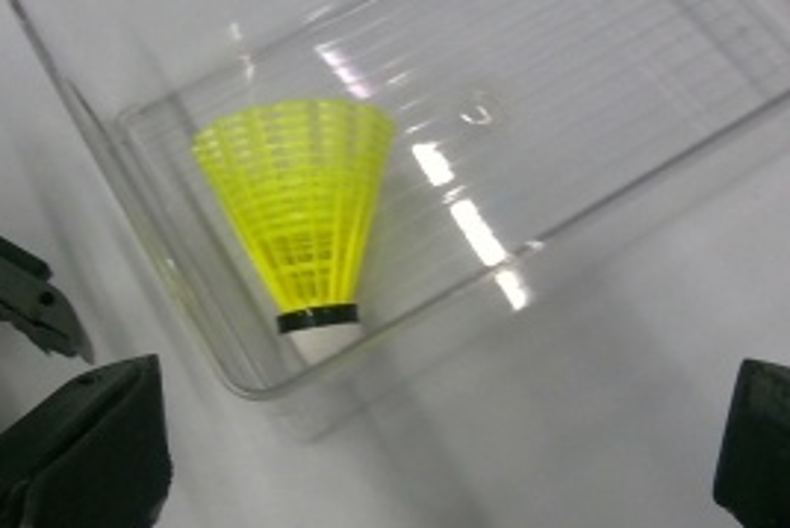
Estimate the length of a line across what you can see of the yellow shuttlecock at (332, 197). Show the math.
Real span ~ 4.8 cm
Edges: (243, 241), (381, 174)
Span in the image = sqrt((381 - 243)**2 + (241 - 174)**2) = 153 px
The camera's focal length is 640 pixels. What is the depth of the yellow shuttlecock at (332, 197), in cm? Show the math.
Depth = focal length * real span / span in the image = 640 * 4.8 / 153 = 20.1 cm
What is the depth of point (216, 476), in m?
0.215
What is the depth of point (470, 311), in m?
0.229
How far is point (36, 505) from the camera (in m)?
0.061
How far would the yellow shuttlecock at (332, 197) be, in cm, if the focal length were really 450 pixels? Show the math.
Depth = focal length * real span / span in the image = 450 * 4.8 / 153 = 14.1 cm
